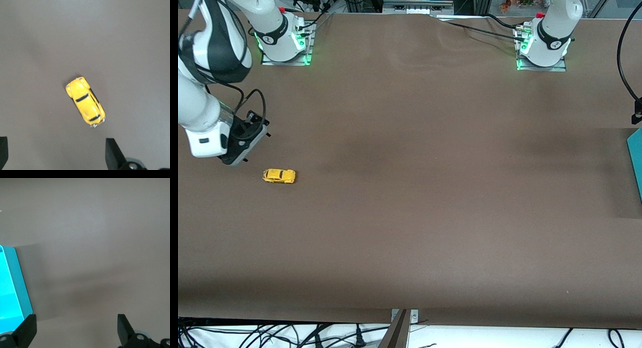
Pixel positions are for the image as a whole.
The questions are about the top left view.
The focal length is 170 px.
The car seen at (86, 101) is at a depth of 32.7cm.
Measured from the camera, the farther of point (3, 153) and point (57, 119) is point (57, 119).
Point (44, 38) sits 34.8cm from the camera.
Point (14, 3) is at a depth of 33.6cm.
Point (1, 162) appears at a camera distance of 13.0cm.
